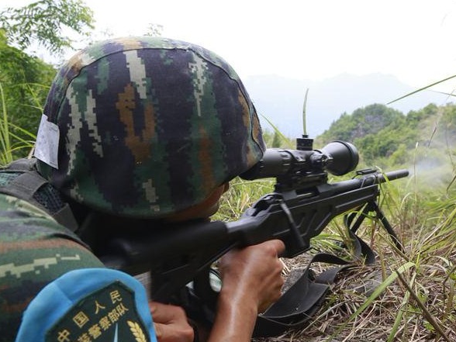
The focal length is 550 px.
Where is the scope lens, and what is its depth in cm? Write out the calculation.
Pixel: (341, 157)
Edge pixels: (333, 142), (349, 171)
Apparent size = √((349 - 333)² + (171 - 142)²) = 33 px
Physical size ≈ 6.0 cm
Distance from the camera = focal length × physical size / apparent size = 550 × 6.0 / 33 = 100.0 cm
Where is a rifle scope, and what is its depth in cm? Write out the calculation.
Pixel: (305, 162)
Edge pixels: (240, 176), (357, 154)
Apparent size = √((357 - 240)² + (176 - 154)²) = 119 px
Physical size ≈ 19.0 cm
Distance from the camera = focal length × physical size / apparent size = 550 × 19.0 / 119 = 87.8 cm
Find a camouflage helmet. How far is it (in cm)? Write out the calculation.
Pixel: (147, 126)
Edge pixels: (39, 134), (257, 119)
Apparent size = √((257 - 39)² + (134 - 119)²) = 219 px
Physical size ≈ 24.6 cm
Distance from the camera = focal length × physical size / apparent size = 550 × 24.6 / 219 = 61.8 cm
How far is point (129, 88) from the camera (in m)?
0.603
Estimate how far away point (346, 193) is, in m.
0.976
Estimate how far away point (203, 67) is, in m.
0.657
